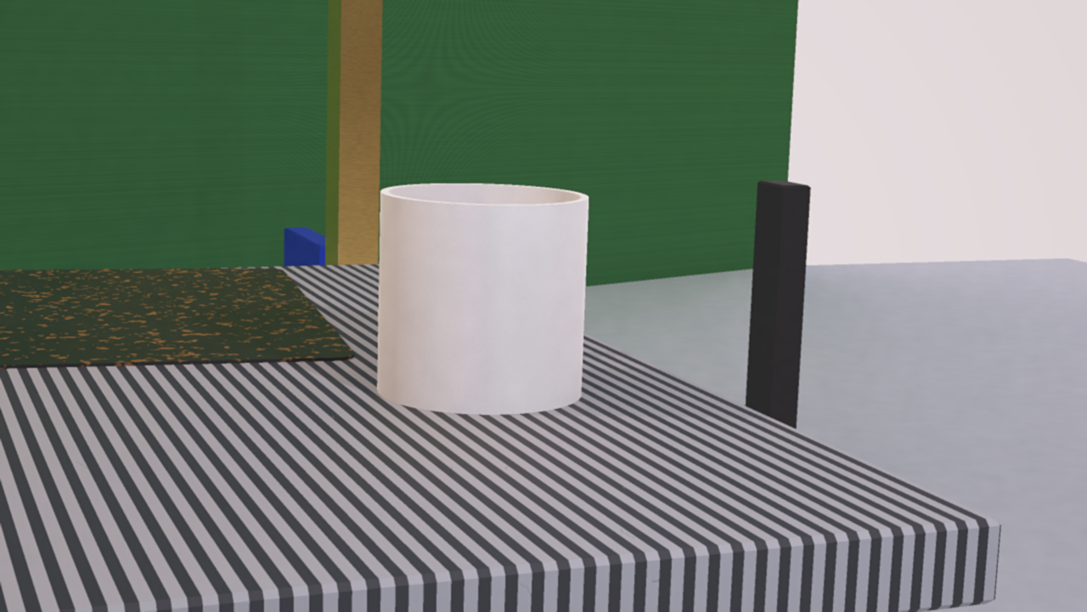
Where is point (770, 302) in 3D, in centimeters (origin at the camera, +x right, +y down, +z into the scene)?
(43.0, -0.7, 315.6)

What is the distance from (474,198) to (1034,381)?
3751mm

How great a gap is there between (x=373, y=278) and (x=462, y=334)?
343mm

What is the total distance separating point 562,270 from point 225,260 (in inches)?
158.94

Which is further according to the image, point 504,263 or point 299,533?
point 504,263

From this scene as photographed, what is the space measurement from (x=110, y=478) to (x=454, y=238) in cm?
16.4

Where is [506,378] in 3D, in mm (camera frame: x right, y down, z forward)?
(-14, 28, 646)

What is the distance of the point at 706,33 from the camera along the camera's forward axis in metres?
5.722

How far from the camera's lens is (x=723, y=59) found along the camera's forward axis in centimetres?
579.4

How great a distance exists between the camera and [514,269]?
63.9 cm

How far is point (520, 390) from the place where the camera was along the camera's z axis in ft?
2.127

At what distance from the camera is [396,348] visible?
0.658 meters

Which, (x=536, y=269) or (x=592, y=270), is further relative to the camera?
(x=592, y=270)

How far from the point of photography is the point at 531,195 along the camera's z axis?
709mm

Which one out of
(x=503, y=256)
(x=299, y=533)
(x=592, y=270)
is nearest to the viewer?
(x=299, y=533)

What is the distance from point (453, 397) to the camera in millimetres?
646

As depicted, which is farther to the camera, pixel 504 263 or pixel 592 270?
pixel 592 270

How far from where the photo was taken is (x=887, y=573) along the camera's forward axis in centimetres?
51.6

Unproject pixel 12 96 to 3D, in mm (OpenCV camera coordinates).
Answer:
(-1313, -517, 4118)

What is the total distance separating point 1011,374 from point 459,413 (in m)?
3.869

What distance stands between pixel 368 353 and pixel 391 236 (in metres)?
0.115

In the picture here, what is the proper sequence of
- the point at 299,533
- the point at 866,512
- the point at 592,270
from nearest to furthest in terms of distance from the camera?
the point at 299,533 → the point at 866,512 → the point at 592,270

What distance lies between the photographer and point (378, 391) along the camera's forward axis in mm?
677
